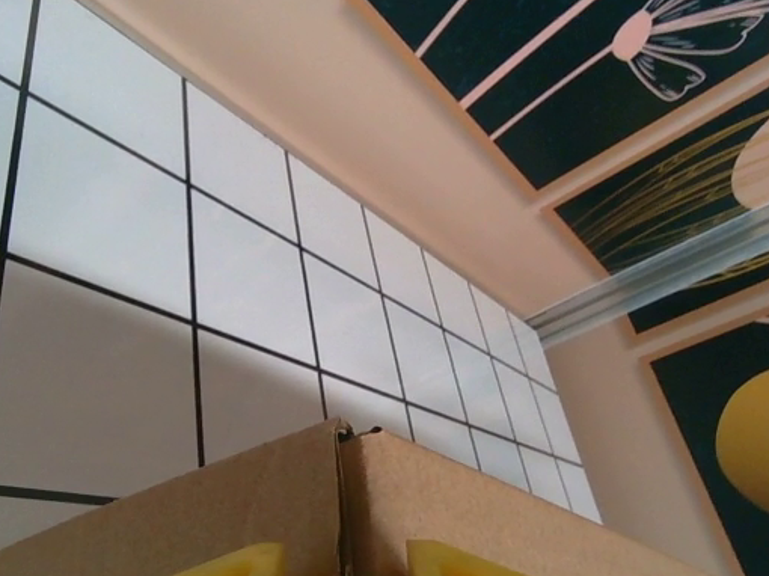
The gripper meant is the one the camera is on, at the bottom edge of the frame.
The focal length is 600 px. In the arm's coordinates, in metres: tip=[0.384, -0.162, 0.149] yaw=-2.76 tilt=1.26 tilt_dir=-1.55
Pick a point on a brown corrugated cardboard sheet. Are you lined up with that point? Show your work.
Brown corrugated cardboard sheet: at (278, 490)
Where the gripper would land if lowered straight down: (336, 574)
Gap right in the image ≈ -0.006 m
Gap up in the image ≈ 0.015 m
Image right, in the arm's axes = (cos(yaw), sin(yaw)) = (cos(-2.76), sin(-2.76)) = (-0.928, -0.372)
Image up, in the arm's axes = (-sin(yaw), cos(yaw)) = (0.372, -0.928)
Move = gap right · image right + gap up · image up = -0.006 · (-0.928, -0.372) + 0.015 · (0.372, -0.928) = (0.011, -0.012) m
Goal = tip + move = (0.384, -0.162) + (0.011, -0.012) = (0.395, -0.174) m
Distance to move = √(0.011² + (-0.012)²) = 0.016 m
Lined up (within 0.02 m)? 0.016 < 0.02, so yes
